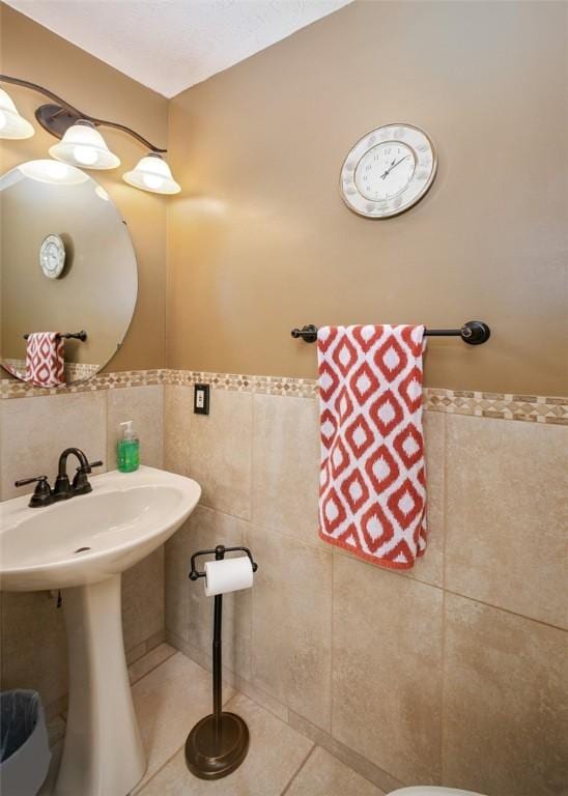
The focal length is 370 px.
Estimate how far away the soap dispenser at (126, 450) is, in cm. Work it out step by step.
Opposite edges: (127, 421), (128, 473)
Actual size ≈ 20.2 cm
Size in the image = √((128 - 127)² + (473 - 421)²) = 52 px
Distance from the camera = focal length × actual size / size in the image = 370 × 20.2 / 52 = 143.7 cm
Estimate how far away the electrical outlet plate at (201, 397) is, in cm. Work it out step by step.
Opposite edges: (201, 383), (201, 415)
Actual size ≈ 12.7 cm
Size in the image = 415 - 383 = 32 px
Distance from the camera = focal length × actual size / size in the image = 370 × 12.7 / 32 = 146.8 cm
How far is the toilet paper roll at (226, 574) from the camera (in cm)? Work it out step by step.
Opposite edges: (205, 576), (253, 576)
Actual size ≈ 15.4 cm
Size in the image = 253 - 205 = 48 px
Distance from the camera = focal length × actual size / size in the image = 370 × 15.4 / 48 = 118.7 cm
